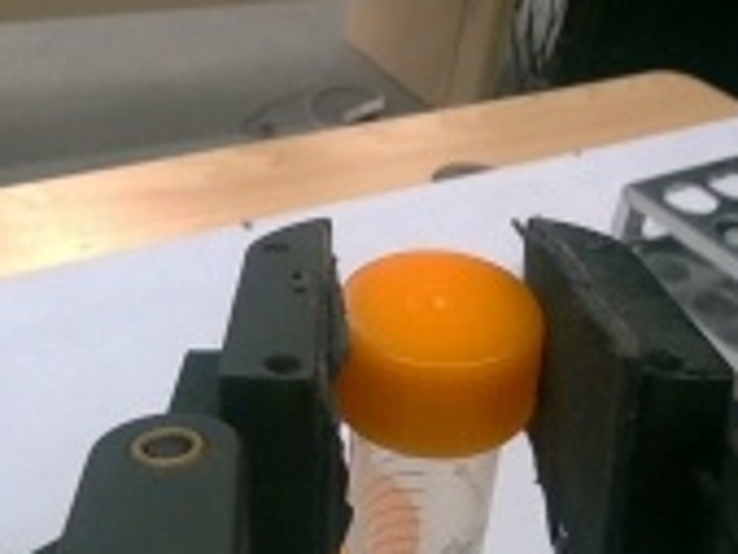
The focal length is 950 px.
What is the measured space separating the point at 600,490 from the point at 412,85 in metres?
2.048

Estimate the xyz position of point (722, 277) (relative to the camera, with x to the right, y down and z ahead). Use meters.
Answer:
(0.126, 0.000, 0.343)

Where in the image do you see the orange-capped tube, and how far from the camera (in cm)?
(438, 420), 9.8 cm

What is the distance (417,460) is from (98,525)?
0.146 feet

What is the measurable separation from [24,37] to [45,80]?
0.806 ft

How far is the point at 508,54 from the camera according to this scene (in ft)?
6.108

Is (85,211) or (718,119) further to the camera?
(718,119)

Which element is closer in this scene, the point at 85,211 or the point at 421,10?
the point at 85,211

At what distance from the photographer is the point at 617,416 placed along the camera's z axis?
0.266ft

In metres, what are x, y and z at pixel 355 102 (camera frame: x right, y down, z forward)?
(-0.030, -0.376, 2.057)

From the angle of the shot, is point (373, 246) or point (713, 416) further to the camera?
point (373, 246)

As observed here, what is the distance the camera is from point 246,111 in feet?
6.497

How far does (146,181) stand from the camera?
0.480m

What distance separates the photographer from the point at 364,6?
2234 millimetres

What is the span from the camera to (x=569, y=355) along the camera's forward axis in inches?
3.73

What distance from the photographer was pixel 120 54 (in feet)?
7.050

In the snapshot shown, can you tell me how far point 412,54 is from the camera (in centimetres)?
205.2
